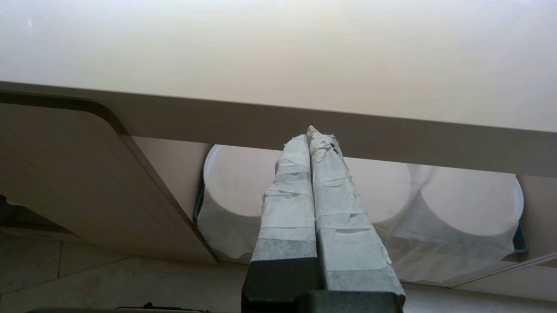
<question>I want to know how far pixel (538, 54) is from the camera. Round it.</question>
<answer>34 cm</answer>
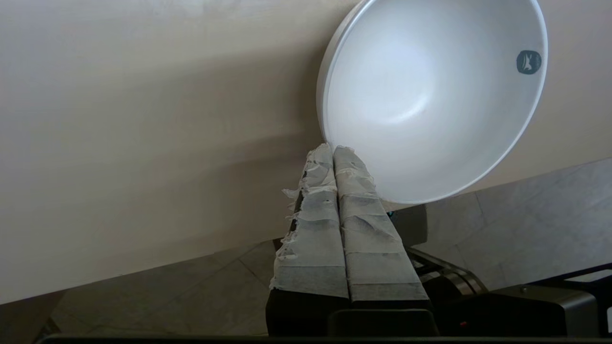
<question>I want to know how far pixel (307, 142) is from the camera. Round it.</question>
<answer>22 cm</answer>
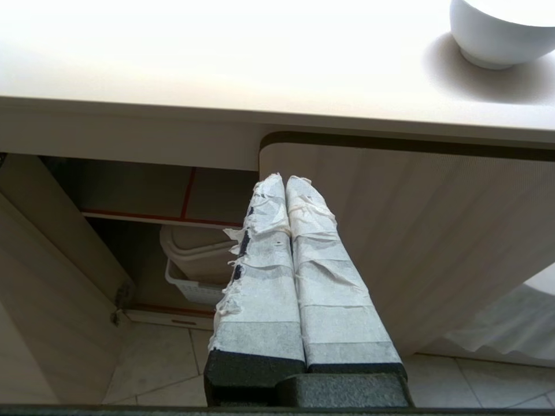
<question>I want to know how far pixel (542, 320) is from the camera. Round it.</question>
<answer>77 cm</answer>
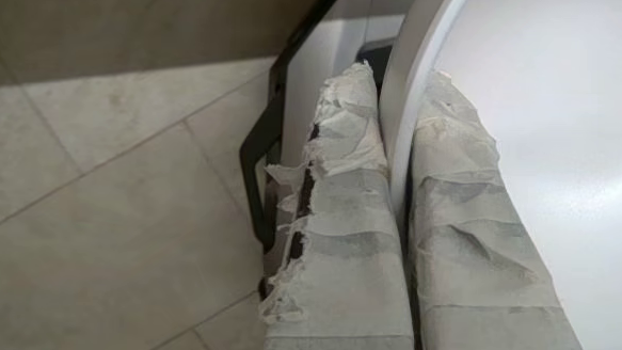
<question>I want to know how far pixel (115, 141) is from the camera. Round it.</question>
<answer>110 cm</answer>
